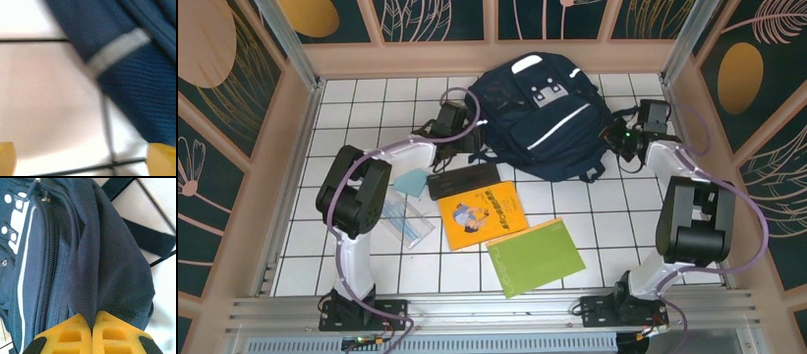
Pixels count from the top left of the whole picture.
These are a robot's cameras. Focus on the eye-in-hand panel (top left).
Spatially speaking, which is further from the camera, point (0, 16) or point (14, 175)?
point (0, 16)

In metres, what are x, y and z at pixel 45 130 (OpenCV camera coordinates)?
(-0.030, 0.030, 0.139)

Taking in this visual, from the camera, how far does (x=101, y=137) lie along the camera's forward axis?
0.148 meters

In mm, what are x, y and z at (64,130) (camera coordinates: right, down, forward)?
(-17, 31, 142)

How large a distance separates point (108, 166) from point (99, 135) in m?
0.023

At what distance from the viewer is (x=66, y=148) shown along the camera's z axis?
0.140 meters

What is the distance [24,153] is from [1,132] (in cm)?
2.1

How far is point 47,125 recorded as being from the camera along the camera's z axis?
5.51 inches

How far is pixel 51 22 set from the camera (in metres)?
0.158

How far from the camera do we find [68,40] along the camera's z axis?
0.520 ft

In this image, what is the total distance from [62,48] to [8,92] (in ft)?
0.176

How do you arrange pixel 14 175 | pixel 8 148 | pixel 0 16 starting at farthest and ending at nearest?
pixel 0 16 > pixel 14 175 > pixel 8 148

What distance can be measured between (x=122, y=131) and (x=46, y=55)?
0.083m

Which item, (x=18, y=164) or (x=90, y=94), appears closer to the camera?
(x=18, y=164)

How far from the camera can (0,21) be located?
0.147 metres

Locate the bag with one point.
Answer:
(157, 66)

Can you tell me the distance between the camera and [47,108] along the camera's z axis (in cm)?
14.2

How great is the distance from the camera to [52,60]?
15.1cm
